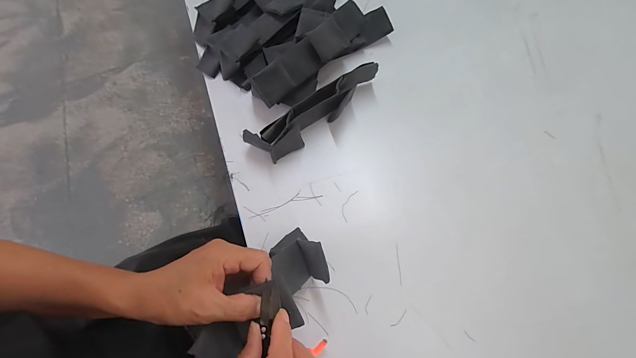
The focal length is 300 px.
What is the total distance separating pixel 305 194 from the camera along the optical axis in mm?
397

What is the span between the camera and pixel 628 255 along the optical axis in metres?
0.37

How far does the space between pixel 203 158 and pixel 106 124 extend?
23.46 inches

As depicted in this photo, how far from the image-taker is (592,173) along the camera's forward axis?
402 mm

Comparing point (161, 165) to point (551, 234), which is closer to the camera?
point (551, 234)

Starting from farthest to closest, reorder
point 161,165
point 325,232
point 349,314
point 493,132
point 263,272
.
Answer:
point 161,165, point 493,132, point 325,232, point 349,314, point 263,272

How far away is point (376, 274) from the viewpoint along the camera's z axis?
0.36m

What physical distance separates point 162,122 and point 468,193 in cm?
142.0

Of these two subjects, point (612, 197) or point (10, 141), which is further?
point (10, 141)

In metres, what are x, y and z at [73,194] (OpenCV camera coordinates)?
(-1.106, 0.072, 1.337)

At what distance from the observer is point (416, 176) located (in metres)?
0.40

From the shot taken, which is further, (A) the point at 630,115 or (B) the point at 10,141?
(B) the point at 10,141

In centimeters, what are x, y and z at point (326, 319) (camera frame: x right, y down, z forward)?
(1.0, 16.2, 34.5)

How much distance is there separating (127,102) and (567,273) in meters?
1.79

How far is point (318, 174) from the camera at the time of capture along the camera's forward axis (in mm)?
405

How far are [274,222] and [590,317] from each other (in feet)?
1.27

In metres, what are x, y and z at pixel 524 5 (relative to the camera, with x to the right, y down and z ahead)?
(0.332, -0.278, 0.497)

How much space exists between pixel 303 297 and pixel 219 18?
43.1cm

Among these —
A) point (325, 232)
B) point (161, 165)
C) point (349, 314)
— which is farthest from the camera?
point (161, 165)

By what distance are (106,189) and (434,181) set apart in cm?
142.3

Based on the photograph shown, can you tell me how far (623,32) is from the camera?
0.45 meters

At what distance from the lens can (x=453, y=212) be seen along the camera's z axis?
0.39 metres

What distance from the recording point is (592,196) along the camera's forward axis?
15.60 inches
